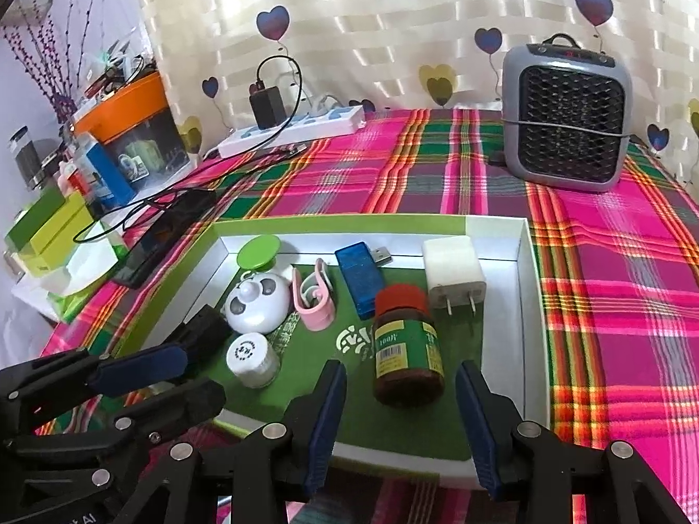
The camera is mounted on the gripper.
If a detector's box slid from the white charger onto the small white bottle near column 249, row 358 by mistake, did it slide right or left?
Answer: Left
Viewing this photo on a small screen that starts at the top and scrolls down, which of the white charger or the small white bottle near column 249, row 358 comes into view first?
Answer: The white charger
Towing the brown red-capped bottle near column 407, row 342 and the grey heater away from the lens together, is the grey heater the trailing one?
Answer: No
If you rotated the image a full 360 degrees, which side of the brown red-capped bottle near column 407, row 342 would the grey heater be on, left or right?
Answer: Right
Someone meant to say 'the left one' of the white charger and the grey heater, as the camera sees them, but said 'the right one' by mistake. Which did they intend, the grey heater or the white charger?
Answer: The white charger
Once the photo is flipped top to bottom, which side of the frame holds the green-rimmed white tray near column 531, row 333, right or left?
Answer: Right
